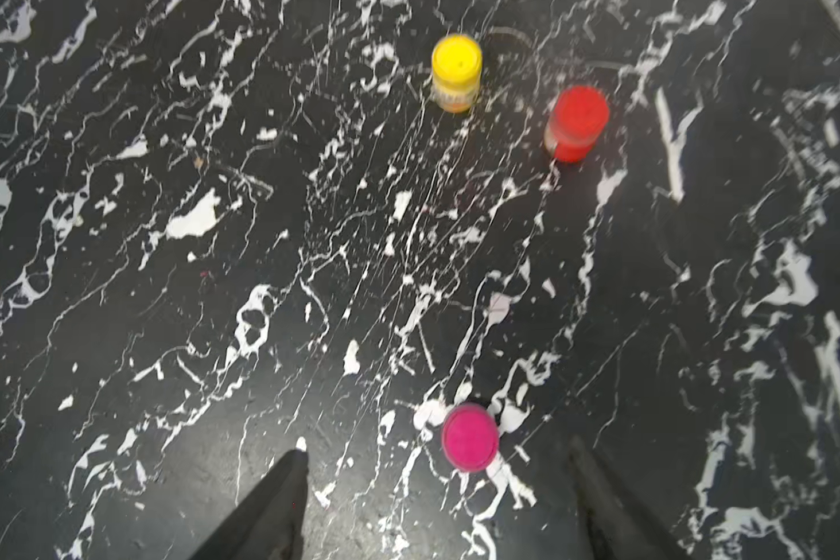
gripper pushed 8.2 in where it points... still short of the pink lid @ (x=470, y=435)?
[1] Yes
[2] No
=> 2
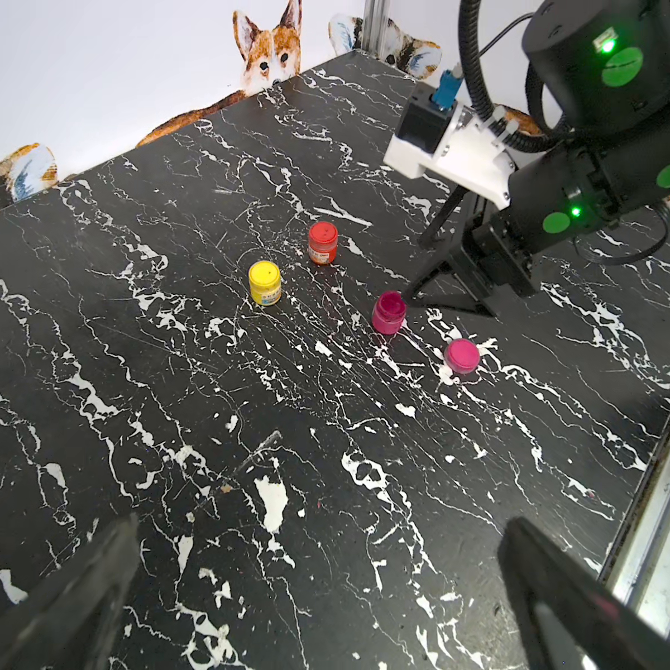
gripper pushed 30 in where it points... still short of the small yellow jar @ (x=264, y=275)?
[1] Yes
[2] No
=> 2
